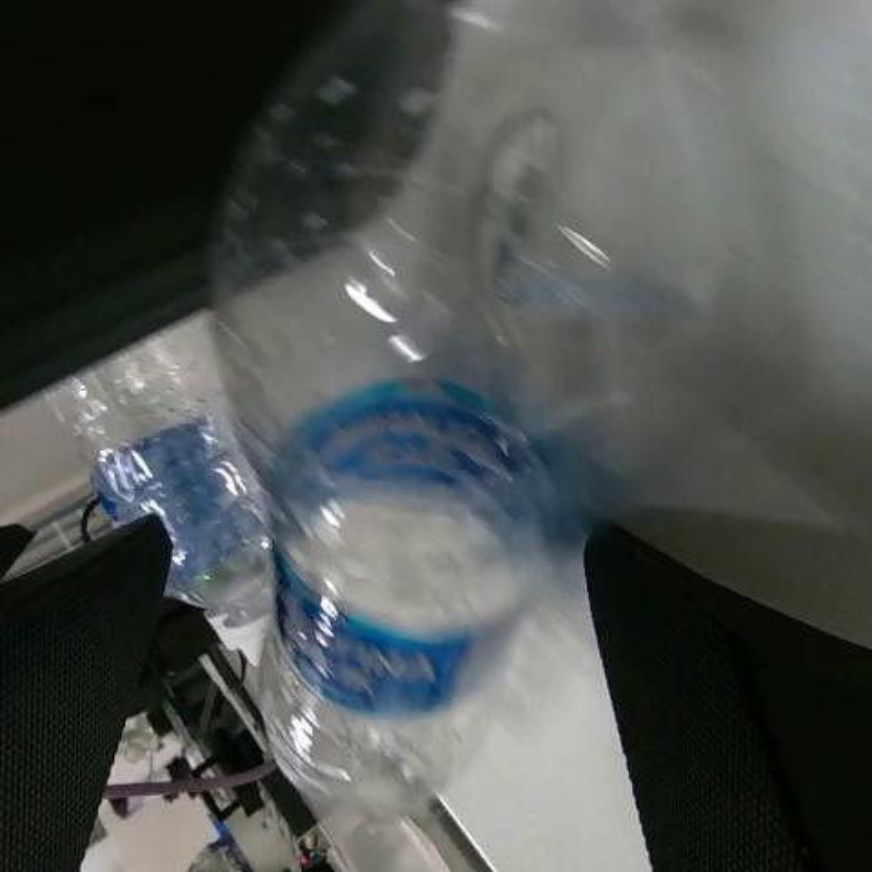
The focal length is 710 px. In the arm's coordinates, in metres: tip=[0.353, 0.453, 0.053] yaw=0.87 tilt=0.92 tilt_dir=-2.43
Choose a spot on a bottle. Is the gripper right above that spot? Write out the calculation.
Bottle: pixel (135, 440)
Spot straight below the gripper: (480, 466)
Offset right in the picture ~ -0.187 m
Offset up in the picture ~ -0.112 m, after correcting for the viewing angle (in raw pixels, the point is above the landing spot)
Picture right, in the arm's axes = (cos(yaw), sin(yaw)) = (cos(0.87), sin(0.87)) = (0.645, 0.764)
Picture up, in the arm's axes = (-sin(yaw), cos(yaw)) = (-0.764, 0.645)
Move = offset right * picture right + offset up * picture up = -0.187 * (0.645, 0.764) + (-0.112) * (-0.764, 0.645) = (-0.035, -0.215) m
New position = tip + move = (0.353, 0.453) + (-0.035, -0.215) = (0.318, 0.238) m
Distance to move = sqrt((-0.035)**2 + (-0.215)**2) = 0.218 m
Lined up (within 0.02 m)? 0.218 >= 0.02, so no
